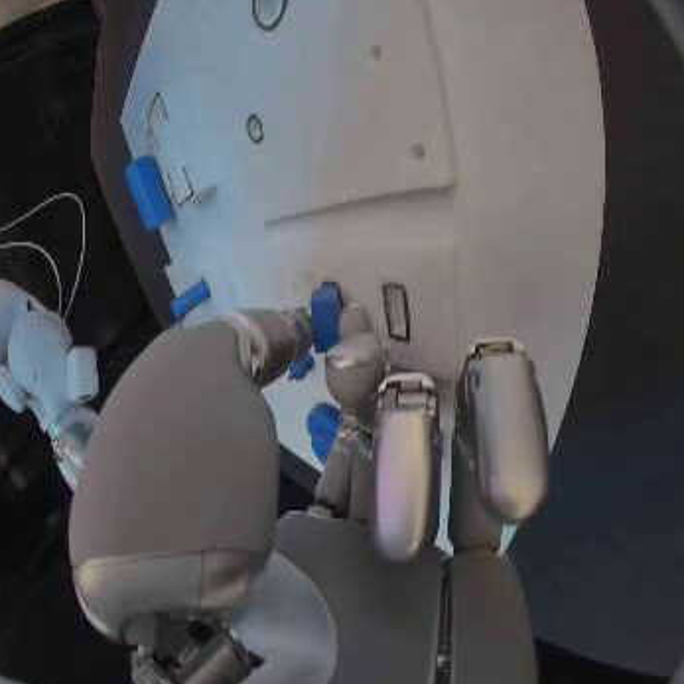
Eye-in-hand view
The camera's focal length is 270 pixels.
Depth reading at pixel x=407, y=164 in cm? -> 8.5cm
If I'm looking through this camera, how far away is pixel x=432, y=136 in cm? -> 7.6cm
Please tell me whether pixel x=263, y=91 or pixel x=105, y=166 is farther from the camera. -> pixel x=105, y=166
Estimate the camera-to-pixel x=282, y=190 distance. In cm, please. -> 12.4cm
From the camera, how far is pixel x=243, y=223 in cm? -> 16.0cm
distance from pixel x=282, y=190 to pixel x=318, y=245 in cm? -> 2.9cm
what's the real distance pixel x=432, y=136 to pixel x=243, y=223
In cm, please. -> 12.7cm
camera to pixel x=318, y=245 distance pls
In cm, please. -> 13.0cm
